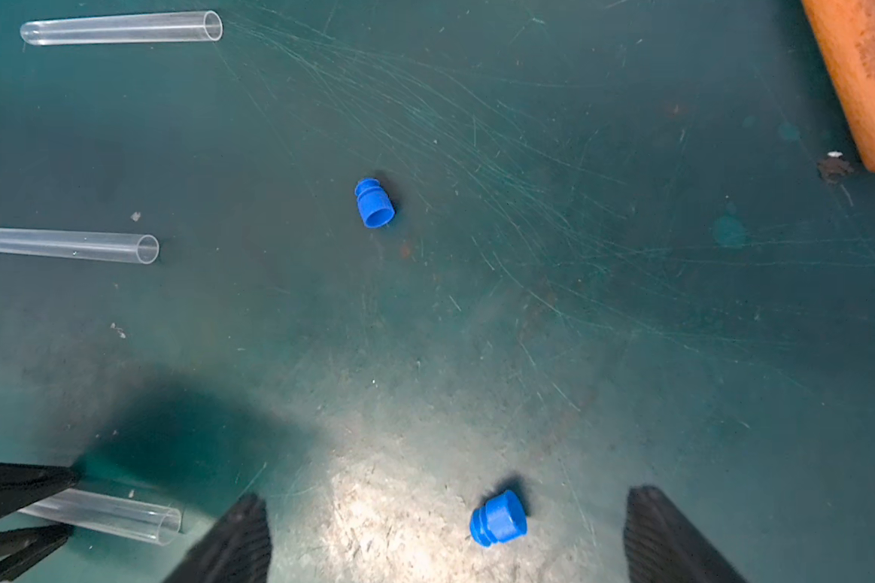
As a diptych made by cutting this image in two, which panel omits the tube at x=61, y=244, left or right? right
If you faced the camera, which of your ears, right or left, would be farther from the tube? left
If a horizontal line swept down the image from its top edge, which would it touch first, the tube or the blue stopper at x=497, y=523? the tube
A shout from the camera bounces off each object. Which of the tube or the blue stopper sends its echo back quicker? the blue stopper
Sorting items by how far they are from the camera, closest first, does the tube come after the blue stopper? yes
